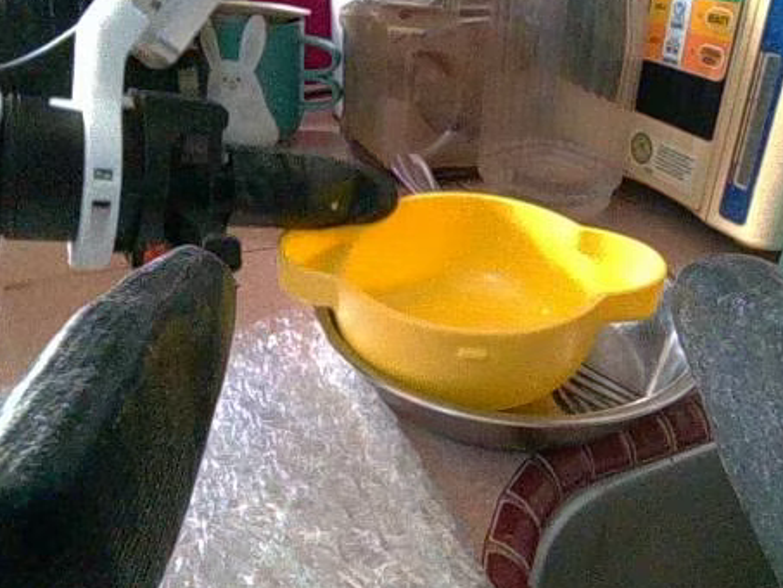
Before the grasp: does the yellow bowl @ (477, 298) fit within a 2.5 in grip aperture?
No.
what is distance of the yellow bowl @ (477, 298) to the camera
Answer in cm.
That's 30.5 cm.
